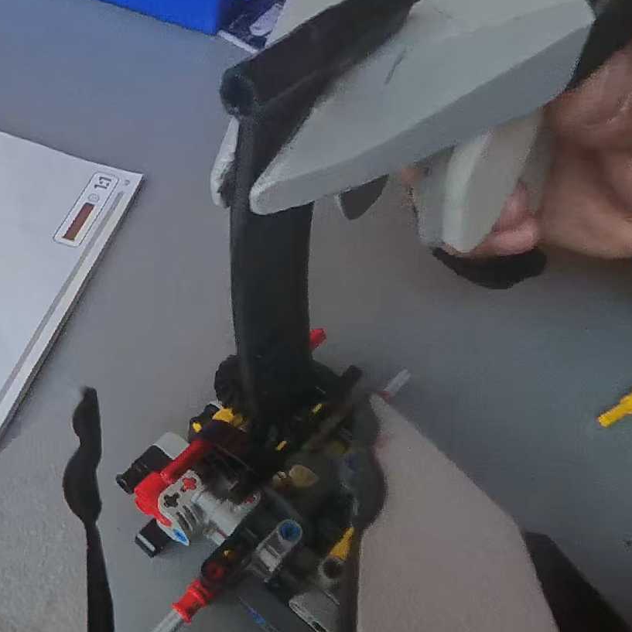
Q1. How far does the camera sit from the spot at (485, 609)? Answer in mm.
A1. The depth is 76 millimeters.

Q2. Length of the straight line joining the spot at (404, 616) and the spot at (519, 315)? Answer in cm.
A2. roughly 23.1 centimeters

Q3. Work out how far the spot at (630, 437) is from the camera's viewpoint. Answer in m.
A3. That's 0.259 meters.

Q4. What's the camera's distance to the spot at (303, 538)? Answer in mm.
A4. It's roughly 171 millimeters from the lens.

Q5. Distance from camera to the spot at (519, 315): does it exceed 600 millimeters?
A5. nope

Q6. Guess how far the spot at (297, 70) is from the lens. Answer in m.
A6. Close to 0.113 meters.

